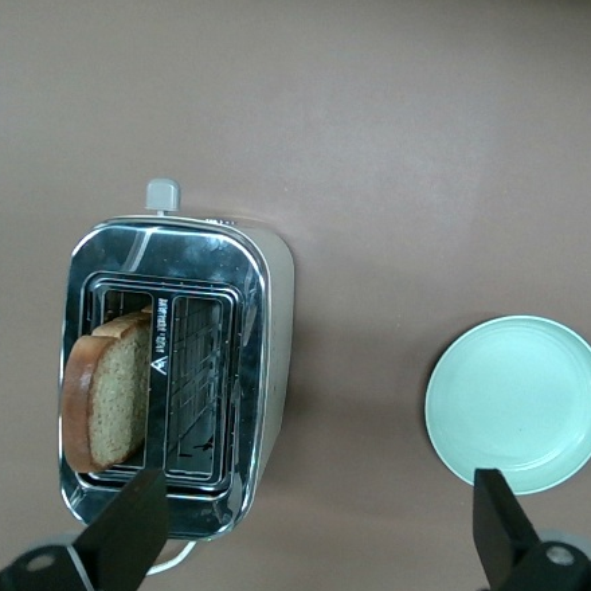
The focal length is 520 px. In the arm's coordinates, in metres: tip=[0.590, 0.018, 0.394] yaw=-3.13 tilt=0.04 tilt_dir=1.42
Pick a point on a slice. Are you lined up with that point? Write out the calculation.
Slice: pixel (104, 390)
Spot straight below the gripper: (347, 293)
Error right in the picture ≈ -0.164 m
Error up in the picture ≈ -0.032 m
Picture right, in the arm's axes = (cos(yaw), sin(yaw)) = (cos(-3.13), sin(-3.13)) = (-1.000, -0.012)
Picture up, in the arm's axes = (-sin(yaw), cos(yaw)) = (0.012, -1.000)
Move = error right × picture right + error up × picture up = -0.164 × (-1.000, -0.012) + (-0.032) × (0.012, -1.000) = (0.164, 0.034) m
Target = tip + move = (0.590, 0.018) + (0.164, 0.034) = (0.754, 0.052) m
Distance to move = √(0.164² + 0.034²) = 0.167 m
Lined up (within 0.02 m)? 0.167 ≥ 0.02, so no
